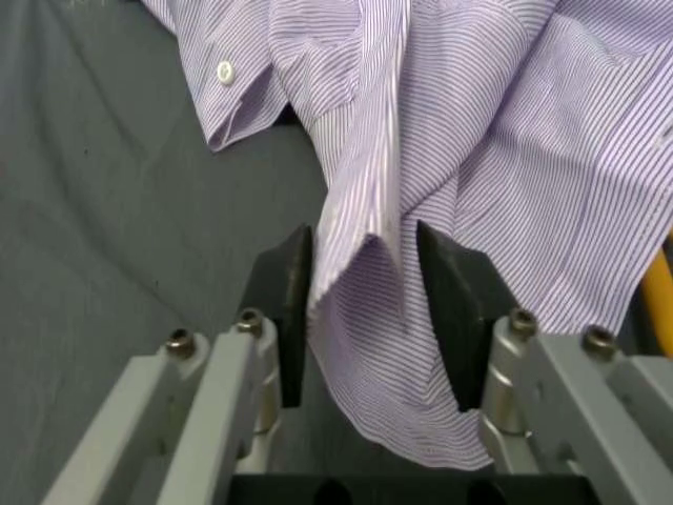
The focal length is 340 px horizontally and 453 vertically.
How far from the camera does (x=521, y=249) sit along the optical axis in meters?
0.17

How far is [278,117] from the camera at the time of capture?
0.719 ft

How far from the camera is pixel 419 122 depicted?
168 mm

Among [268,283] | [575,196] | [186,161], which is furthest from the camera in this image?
[186,161]

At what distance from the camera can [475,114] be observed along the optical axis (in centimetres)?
17.0

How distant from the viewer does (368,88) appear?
0.520ft

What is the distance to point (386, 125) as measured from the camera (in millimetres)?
138

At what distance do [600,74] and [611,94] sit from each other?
10 mm

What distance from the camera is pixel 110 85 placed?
0.790ft

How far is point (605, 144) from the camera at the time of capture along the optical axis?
0.466 feet

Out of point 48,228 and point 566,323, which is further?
point 48,228

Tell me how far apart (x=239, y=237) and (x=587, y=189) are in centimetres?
17.2

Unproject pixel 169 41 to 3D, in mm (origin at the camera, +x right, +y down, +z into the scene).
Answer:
(-122, -119, 253)

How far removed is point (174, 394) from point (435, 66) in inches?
6.36

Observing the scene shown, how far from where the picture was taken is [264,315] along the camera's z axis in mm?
98

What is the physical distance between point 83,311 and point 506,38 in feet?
0.82

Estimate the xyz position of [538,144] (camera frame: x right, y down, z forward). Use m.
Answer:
(0.102, -0.041, 0.169)

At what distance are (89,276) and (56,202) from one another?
4.9 cm

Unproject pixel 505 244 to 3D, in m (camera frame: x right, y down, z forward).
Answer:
(0.087, -0.003, 0.172)

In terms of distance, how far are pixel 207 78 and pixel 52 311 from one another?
0.443 ft

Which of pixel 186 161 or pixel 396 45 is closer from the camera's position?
pixel 396 45

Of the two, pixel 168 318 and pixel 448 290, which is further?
pixel 168 318

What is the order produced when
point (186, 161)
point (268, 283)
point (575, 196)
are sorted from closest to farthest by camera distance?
point (268, 283), point (575, 196), point (186, 161)
